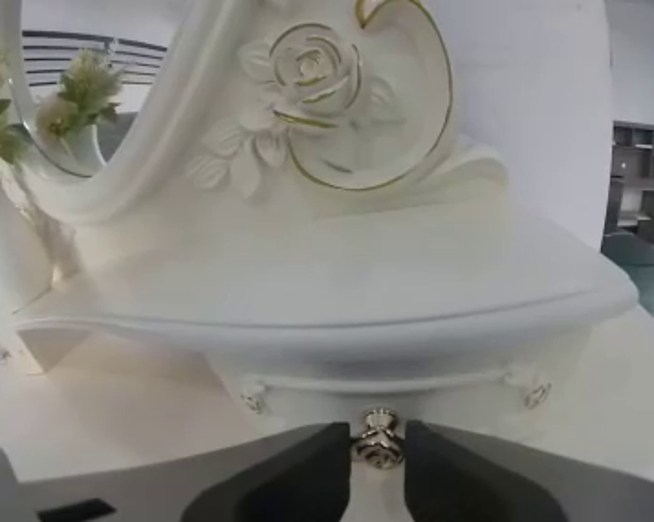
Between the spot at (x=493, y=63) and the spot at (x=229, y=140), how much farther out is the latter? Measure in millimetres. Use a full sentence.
The depth gap between the spot at (x=493, y=63) and the farther spot at (x=229, y=140) is 54 millimetres.
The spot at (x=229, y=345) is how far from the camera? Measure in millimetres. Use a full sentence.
The range from the camera to the spot at (x=229, y=345) is 95 millimetres.
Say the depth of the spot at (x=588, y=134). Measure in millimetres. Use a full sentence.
In camera coordinates, the spot at (x=588, y=134) has a depth of 151 millimetres.
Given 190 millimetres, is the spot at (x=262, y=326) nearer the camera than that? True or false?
True.
